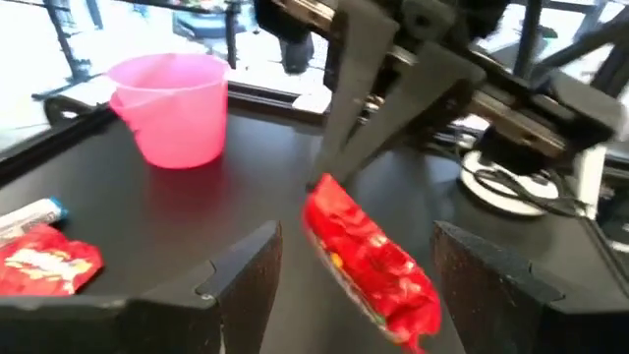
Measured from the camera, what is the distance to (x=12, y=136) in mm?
1865

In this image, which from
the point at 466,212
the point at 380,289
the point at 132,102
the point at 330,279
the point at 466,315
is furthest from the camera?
the point at 466,212

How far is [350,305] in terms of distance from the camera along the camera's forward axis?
0.290 meters

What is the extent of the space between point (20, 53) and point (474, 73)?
386.1 cm

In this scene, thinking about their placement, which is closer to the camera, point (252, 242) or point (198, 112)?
point (252, 242)

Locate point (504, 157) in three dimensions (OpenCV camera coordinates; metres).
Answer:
(0.105, -0.013, 0.178)

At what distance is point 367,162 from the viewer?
0.140 metres

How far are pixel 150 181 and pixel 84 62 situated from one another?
9.532 feet

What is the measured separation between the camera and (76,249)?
300 mm

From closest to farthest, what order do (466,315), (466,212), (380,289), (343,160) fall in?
1. (466,315)
2. (380,289)
3. (343,160)
4. (466,212)

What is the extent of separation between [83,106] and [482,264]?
58.1cm

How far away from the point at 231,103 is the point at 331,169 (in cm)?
50.1

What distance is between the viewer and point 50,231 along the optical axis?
0.307 metres

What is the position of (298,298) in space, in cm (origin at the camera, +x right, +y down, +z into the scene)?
(-1.8, 10.8, 29.1)

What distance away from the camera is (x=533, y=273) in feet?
0.218

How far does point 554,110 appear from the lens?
0.471ft

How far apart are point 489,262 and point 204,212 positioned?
13.33 inches

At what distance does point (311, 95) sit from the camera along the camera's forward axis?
0.603 metres

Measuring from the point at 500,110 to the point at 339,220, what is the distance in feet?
0.318

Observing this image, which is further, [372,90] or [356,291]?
[372,90]

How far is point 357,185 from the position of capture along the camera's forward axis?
0.433m

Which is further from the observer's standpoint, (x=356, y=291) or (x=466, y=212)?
(x=466, y=212)

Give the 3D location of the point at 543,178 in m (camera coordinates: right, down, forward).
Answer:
(0.305, -0.003, 0.424)
